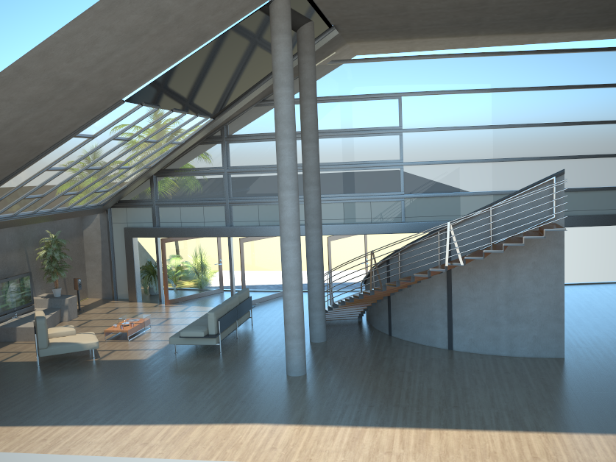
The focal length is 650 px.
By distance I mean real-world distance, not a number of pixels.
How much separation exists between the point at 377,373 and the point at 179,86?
6.85 m

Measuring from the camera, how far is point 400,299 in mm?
14270

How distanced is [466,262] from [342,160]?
6.88 metres

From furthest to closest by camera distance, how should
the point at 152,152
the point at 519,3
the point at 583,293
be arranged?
the point at 583,293, the point at 152,152, the point at 519,3

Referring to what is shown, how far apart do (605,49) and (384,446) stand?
1322 centimetres

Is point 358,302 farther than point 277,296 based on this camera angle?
No

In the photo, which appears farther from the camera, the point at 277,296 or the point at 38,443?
the point at 277,296

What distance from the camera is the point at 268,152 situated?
18351 mm

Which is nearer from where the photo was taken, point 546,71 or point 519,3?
point 519,3

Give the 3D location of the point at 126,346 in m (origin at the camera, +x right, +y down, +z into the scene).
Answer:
(-4.10, 2.62, 14.82)

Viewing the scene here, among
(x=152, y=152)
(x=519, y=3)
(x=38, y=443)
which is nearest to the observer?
(x=38, y=443)

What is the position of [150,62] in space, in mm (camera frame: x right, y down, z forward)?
(-2705, -2891, 11304)

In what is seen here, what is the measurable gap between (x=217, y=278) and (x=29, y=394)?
30.5 feet

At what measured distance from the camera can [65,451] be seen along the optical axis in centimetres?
931

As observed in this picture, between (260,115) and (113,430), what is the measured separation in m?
10.5

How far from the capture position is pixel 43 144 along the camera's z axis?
12247 millimetres

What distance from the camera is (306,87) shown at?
1390 cm

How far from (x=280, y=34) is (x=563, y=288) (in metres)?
7.09

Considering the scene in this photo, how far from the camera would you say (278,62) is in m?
11.6

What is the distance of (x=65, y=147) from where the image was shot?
12941 millimetres

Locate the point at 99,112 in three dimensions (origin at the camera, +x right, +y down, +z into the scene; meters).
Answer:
(-3.88, -2.20, 12.27)

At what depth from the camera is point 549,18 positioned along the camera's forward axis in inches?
601

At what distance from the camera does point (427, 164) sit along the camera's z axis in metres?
17.6
